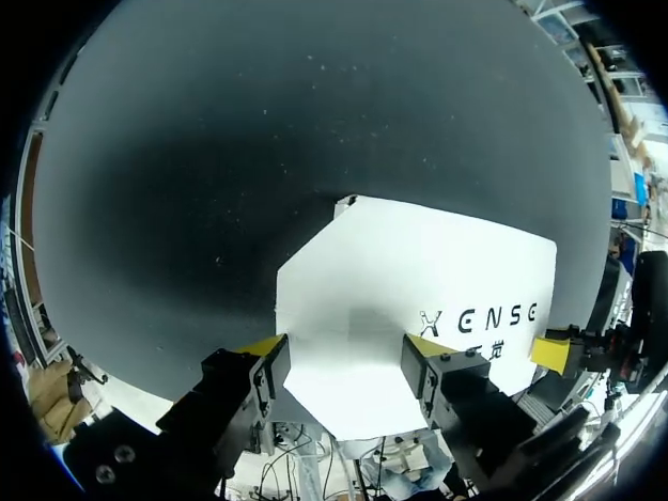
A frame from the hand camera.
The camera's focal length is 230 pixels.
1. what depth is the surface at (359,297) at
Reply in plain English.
It's about 4 inches away.
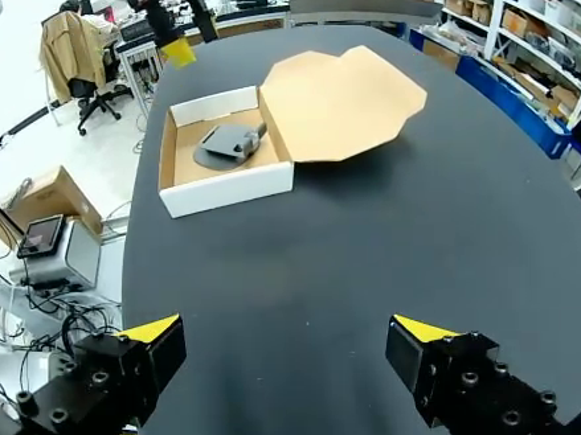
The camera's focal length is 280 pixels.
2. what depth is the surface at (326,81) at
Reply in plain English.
It's about 14 inches away.
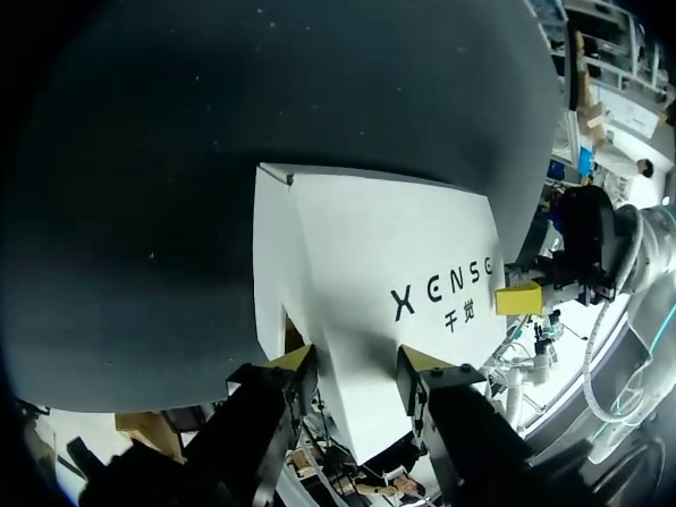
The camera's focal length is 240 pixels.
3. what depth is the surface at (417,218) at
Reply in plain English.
It's about 5 inches away.
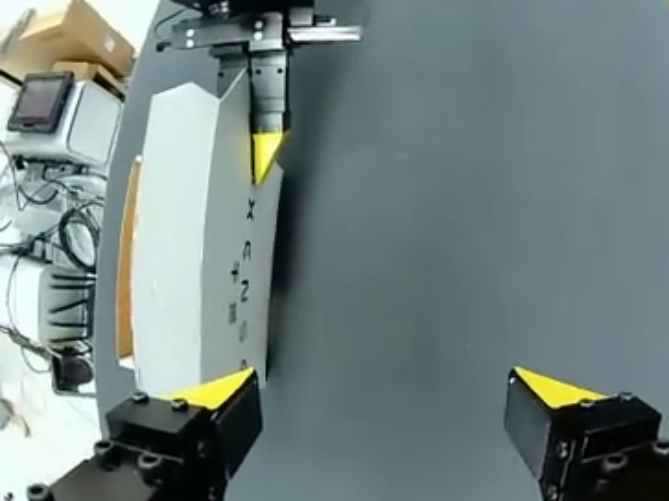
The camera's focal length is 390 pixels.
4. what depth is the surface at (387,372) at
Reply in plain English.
It's about 13 inches away.
